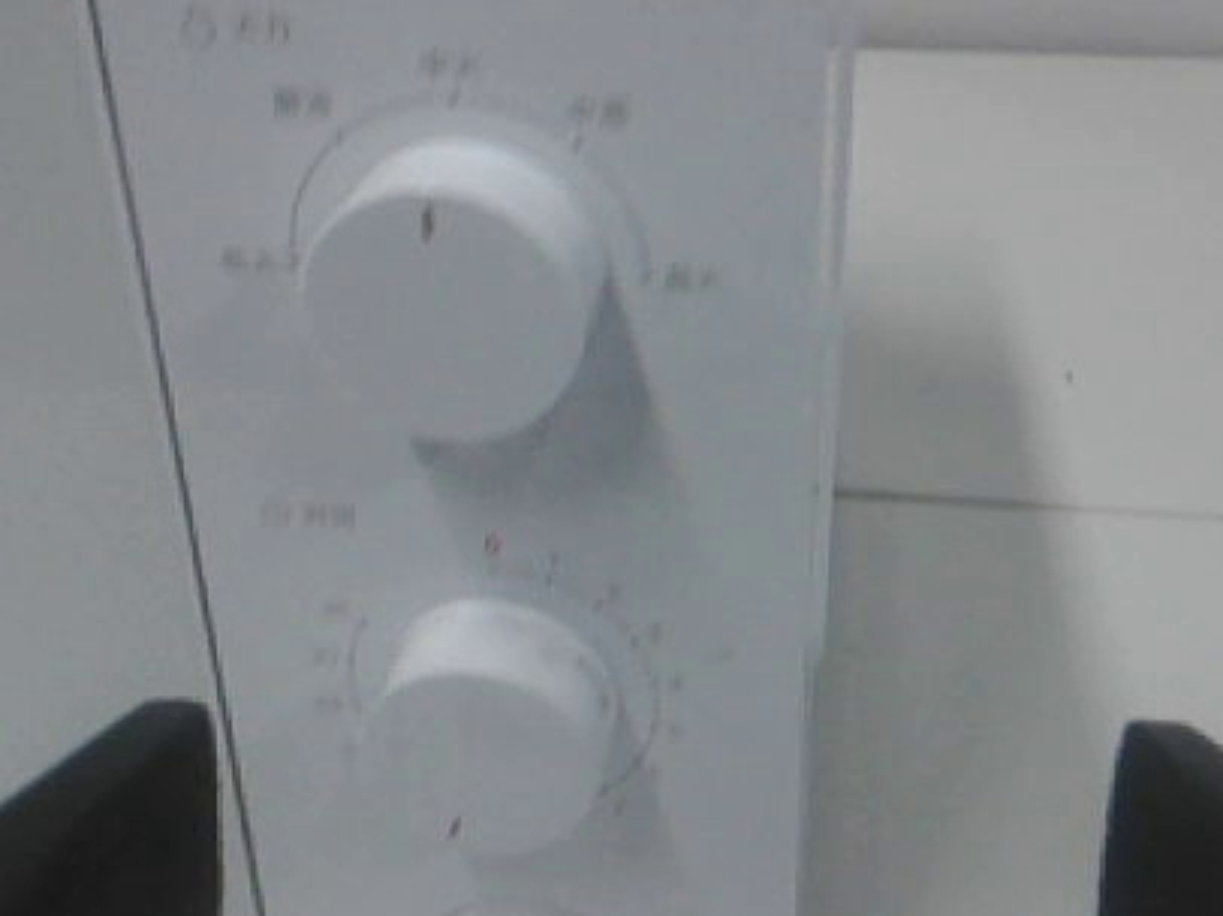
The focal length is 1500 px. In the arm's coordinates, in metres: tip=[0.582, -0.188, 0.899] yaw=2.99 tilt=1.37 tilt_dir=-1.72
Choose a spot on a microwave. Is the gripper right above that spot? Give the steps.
Microwave: pixel (275, 179)
Spot straight below the gripper: below the picture
Error right in the picture ≈ -0.051 m
Error up in the picture ≈ 0.095 m
Picture right, in the arm's axes = (cos(yaw), sin(yaw)) = (cos(2.99), sin(2.99)) = (-0.989, 0.151)
Picture up, in the arm's axes = (-sin(yaw), cos(yaw)) = (-0.151, -0.989)
Move = error right × picture right + error up × picture up = -0.051 × (-0.989, 0.151) + 0.095 × (-0.151, -0.989) = (0.036, -0.102) m
Goal = tip + move = (0.582, -0.188) + (0.036, -0.102) = (0.618, -0.290) m
Length of the move = √(0.036² + (-0.102)²) = 0.108 m
Lined up (within 0.02 m)? 0.108 ≥ 0.02, so no
